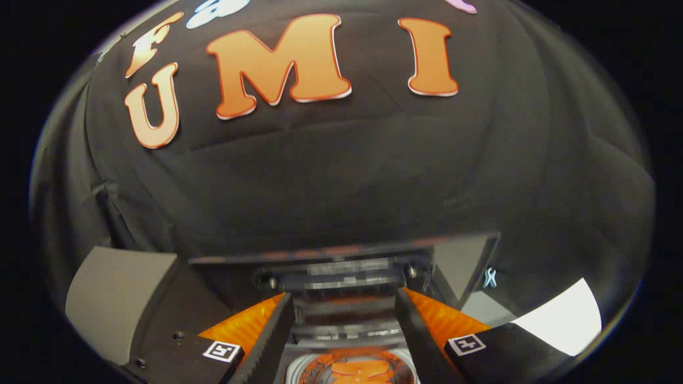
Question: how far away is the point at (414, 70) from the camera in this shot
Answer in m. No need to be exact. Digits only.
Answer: 0.48

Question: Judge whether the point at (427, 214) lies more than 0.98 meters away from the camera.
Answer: Nope

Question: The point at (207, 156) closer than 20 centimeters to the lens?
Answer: Nope

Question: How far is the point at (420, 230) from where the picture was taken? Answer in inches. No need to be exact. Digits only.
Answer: 30

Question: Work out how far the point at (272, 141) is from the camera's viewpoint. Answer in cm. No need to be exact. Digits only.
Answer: 57

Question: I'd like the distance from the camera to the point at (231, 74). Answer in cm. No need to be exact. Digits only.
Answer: 44

